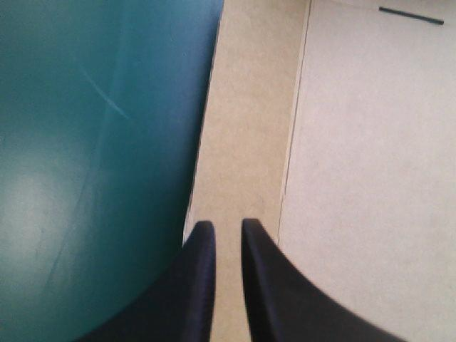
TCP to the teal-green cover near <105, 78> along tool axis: 0.165 metres.
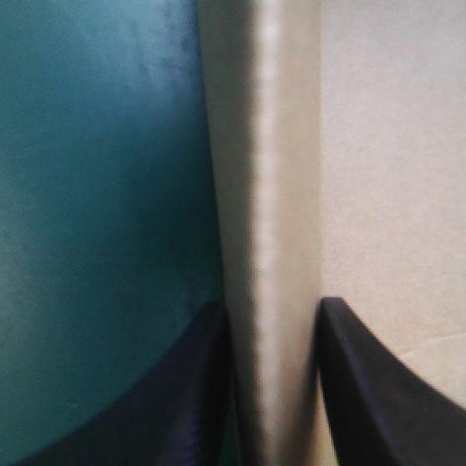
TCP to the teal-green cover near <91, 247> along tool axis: 0.052 metres.
